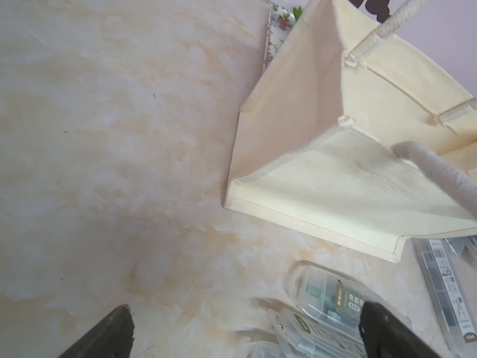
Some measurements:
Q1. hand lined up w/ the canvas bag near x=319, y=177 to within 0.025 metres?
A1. No

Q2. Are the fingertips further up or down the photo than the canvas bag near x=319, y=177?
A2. Down

